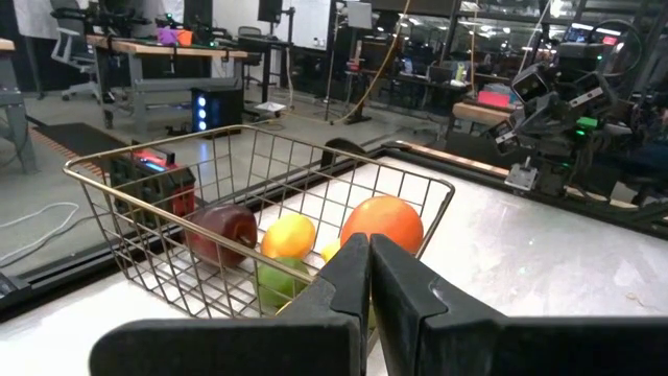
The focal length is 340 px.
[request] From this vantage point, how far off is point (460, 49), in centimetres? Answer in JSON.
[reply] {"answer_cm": 449.0}
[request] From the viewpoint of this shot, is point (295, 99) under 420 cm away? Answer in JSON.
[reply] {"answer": false}
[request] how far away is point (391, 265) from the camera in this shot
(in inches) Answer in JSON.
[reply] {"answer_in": 3.1}
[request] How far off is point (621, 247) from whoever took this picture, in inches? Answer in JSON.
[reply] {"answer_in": 21.3}
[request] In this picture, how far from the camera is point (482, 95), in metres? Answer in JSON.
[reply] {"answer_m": 2.233}
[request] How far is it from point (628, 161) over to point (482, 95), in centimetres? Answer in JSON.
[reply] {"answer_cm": 88.5}
